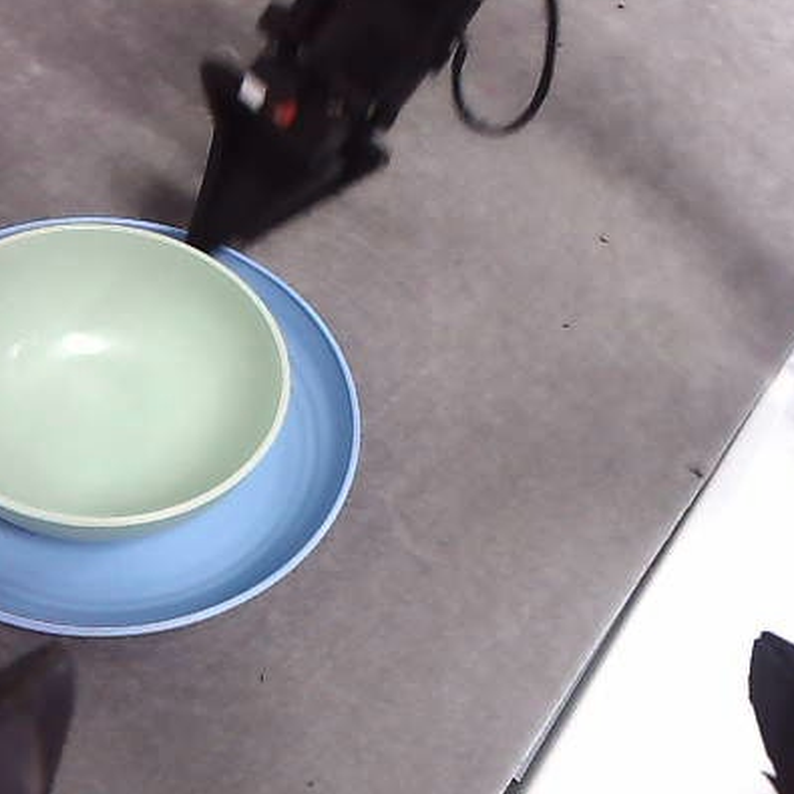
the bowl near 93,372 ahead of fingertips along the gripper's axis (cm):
28.1
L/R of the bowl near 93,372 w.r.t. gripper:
left
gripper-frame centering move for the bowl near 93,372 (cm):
14.2 to the left, 4.0 down
